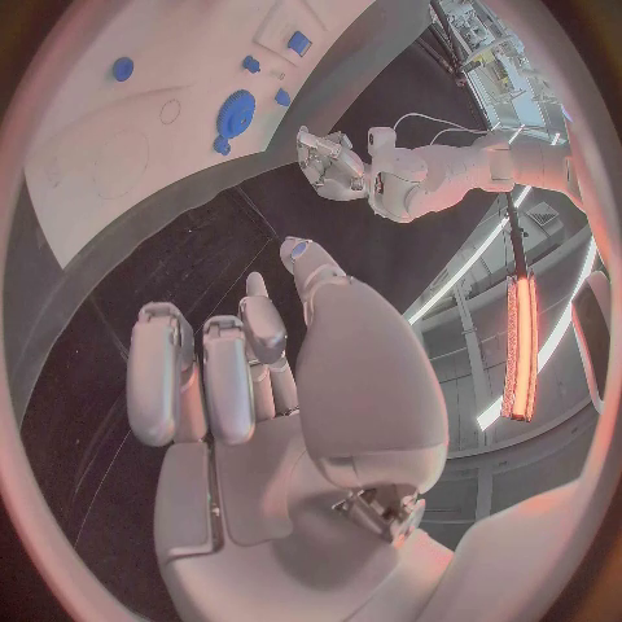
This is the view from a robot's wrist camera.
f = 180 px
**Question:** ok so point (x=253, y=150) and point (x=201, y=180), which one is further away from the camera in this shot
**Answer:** Point (x=253, y=150)

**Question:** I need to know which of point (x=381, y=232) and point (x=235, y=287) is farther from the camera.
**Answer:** Point (x=381, y=232)

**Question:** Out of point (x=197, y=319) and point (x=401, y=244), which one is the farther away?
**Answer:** Point (x=401, y=244)

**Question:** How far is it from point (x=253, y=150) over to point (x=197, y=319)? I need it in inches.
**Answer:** 25.2 inches

